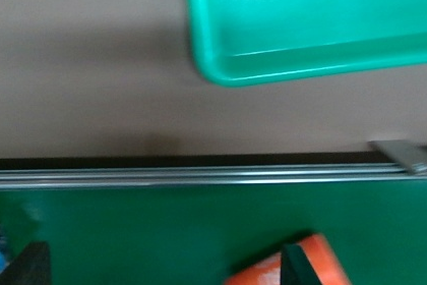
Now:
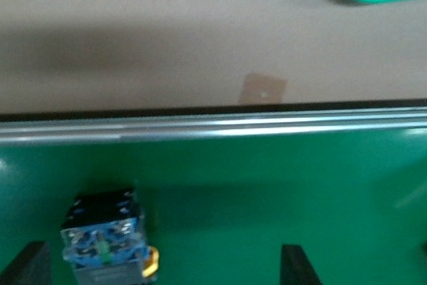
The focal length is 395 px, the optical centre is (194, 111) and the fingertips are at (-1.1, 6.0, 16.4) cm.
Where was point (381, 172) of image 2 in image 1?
[212, 213]
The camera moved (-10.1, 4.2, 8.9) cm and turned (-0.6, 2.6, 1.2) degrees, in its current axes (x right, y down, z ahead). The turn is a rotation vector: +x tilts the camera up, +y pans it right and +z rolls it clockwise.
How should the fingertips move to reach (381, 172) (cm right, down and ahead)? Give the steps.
Match in image 1: (212, 213)
Lens distortion: small
With the camera's turn undone = (212, 213) rotated by (0.6, -2.6, -1.2) degrees = (196, 208)
Disparity in x = 196 - 381 = -185 px
Pixels from centre = 196 - 194 = 2 px
Depth = (focal length * move right - pixels from centre * move ahead) / disparity = (395 * (-10.1) - 2 * 8.9) / (-185) = (-3989.5 - 17.8) / (-185) = -4007.3 / (-185) = 21.7 cm
Right of the camera = (x - centre x) * depth / focal length = (381 - 194) * 21.7 / 395 = 10.3 cm
Down from the camera = (y - centre y) * depth / focal length = (172 - 111) * 21.7 / 395 = 3.4 cm
Offset = (right, down, depth) - fingertips = (10.3, 3.4, 21.7) - (-1.1, 6.0, 16.4) = (11.4, -2.6, 5.3) cm
Between the fingers? no
